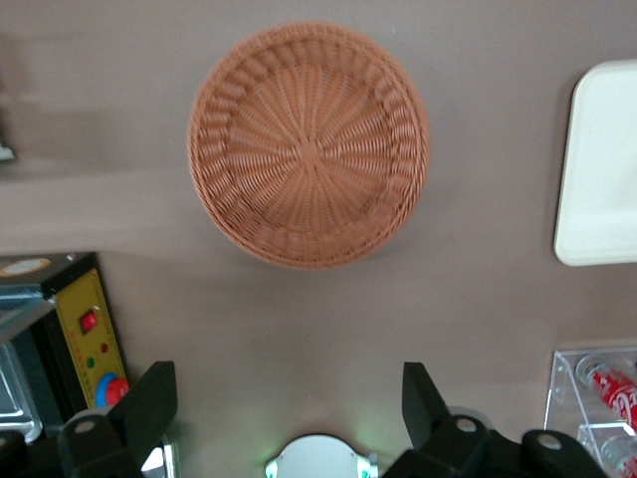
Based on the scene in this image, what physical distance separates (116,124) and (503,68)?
506mm

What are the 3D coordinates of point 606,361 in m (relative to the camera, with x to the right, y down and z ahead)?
(0.453, 0.187, 0.610)

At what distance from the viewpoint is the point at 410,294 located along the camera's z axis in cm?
58.6

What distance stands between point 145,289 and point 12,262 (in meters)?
0.179

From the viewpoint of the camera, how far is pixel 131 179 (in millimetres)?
535

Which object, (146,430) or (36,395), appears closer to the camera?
(146,430)

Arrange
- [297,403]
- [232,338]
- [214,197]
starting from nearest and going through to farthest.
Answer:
[214,197]
[232,338]
[297,403]

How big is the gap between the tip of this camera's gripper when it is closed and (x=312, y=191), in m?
0.383

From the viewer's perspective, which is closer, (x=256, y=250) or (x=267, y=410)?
(x=256, y=250)

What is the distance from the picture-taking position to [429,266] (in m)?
0.571

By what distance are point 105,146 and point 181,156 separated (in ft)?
0.344

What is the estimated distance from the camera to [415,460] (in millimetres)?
84

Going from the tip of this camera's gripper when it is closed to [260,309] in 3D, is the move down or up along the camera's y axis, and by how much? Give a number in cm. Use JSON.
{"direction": "down", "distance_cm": 4.8}

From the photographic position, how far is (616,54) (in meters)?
0.476

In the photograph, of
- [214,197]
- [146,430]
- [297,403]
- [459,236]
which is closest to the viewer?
[146,430]

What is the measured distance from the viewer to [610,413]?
638 millimetres

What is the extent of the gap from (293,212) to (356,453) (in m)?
0.440

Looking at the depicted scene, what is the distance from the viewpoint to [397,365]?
628mm

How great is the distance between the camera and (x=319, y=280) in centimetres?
58.1

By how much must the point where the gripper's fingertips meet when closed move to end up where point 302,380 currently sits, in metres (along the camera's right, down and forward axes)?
(-0.020, 0.174, 0.476)

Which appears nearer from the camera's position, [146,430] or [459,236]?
[146,430]

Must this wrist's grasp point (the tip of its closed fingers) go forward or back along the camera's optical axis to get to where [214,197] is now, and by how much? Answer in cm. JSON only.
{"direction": "forward", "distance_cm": 33.1}

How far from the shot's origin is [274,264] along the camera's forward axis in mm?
570

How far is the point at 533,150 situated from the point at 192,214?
47.7cm

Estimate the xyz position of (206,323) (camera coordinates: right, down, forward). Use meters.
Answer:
(-0.181, 0.124, 0.607)

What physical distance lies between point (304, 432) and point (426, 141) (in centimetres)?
52.9

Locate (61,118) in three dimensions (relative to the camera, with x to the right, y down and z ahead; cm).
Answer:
(-34.6, -16.8, 50.9)
